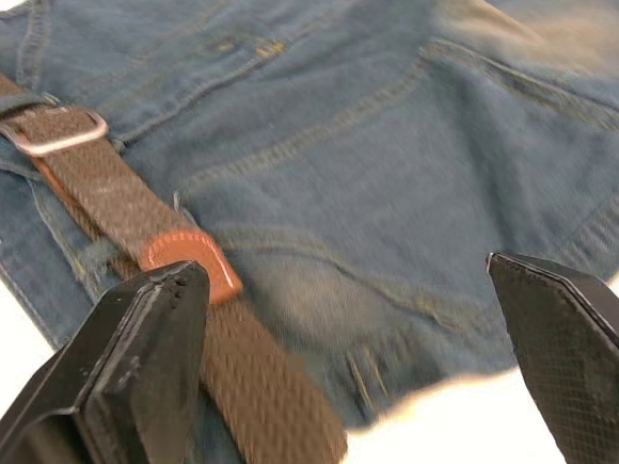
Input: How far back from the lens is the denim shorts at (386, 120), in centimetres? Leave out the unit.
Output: 24.4
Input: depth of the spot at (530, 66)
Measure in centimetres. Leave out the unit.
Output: 24.8
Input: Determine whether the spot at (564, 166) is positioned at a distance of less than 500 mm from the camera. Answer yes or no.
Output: yes
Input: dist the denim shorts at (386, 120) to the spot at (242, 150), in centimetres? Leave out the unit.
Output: 8.6
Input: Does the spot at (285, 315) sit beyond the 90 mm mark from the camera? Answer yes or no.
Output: yes
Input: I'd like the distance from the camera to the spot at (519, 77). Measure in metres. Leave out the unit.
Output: 0.245
